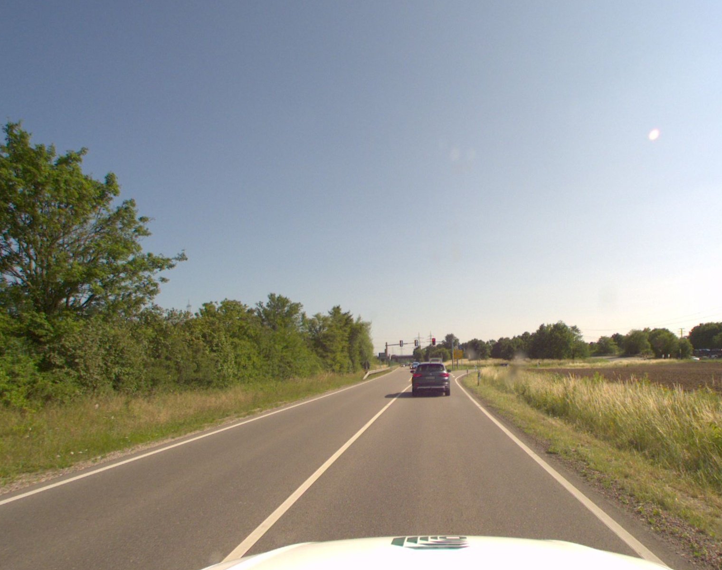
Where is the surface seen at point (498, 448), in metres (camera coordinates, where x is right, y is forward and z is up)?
(2.44, 7.56, -2.83)

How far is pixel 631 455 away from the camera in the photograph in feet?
20.8

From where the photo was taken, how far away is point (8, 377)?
11.3m

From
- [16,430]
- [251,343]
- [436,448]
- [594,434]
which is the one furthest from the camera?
[251,343]

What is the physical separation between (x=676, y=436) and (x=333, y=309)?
43862 mm

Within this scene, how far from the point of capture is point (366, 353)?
6955 cm

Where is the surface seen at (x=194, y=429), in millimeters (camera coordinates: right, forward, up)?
(-4055, 11622, -3560)

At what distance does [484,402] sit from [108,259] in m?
13.1

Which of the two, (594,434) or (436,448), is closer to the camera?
(436,448)

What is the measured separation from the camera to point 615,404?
9.19 metres

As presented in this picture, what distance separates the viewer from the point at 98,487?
19.9 ft

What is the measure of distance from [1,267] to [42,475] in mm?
11161

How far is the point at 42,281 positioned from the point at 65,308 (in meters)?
1.41

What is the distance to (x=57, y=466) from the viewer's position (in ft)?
25.2

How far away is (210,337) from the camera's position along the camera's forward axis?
833 inches

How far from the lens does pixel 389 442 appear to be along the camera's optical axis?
8.66 meters

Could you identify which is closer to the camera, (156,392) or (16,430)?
(16,430)

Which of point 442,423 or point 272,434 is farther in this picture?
point 442,423

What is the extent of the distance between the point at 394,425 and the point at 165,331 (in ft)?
35.9

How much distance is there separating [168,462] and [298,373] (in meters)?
21.9

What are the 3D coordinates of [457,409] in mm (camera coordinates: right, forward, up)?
(3126, 14174, -3952)

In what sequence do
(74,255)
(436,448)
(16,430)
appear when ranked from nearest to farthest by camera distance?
1. (436,448)
2. (16,430)
3. (74,255)

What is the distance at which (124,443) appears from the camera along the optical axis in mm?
9474
